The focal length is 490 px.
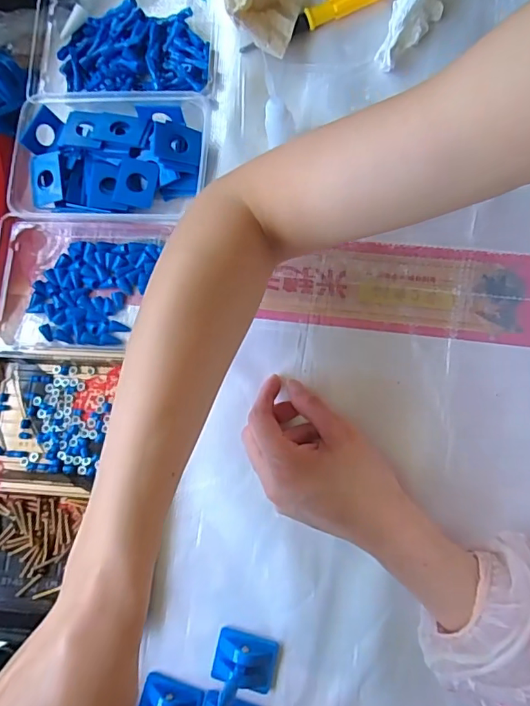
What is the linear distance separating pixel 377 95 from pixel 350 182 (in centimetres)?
20.1

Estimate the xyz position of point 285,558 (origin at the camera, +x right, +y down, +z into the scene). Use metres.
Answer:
(0.017, 0.154, 0.388)

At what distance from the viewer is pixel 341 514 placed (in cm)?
33.1

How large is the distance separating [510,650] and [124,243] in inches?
15.70

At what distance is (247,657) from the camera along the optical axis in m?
0.375

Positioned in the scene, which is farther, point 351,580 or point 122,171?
point 122,171

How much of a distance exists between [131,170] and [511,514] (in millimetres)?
410

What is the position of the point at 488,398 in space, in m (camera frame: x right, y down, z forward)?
(0.177, 0.034, 0.380)

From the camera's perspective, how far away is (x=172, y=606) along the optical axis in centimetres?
40.1

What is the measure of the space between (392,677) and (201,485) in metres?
0.193

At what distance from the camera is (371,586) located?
374 millimetres

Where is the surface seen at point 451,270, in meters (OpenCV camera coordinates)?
(0.154, -0.069, 0.388)

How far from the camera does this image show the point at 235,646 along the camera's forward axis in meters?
0.384

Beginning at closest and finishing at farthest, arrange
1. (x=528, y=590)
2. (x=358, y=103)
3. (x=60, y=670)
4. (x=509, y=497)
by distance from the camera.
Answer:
(x=60, y=670) < (x=528, y=590) < (x=509, y=497) < (x=358, y=103)

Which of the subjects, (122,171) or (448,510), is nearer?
(448,510)

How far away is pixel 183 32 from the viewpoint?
0.432m

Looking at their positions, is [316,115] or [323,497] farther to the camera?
[316,115]

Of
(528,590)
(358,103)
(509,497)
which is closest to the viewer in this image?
(528,590)

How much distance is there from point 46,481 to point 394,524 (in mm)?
268

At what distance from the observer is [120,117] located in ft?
1.382

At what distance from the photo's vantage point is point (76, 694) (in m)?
0.217

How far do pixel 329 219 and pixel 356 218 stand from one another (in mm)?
16

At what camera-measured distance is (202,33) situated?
44.2 cm
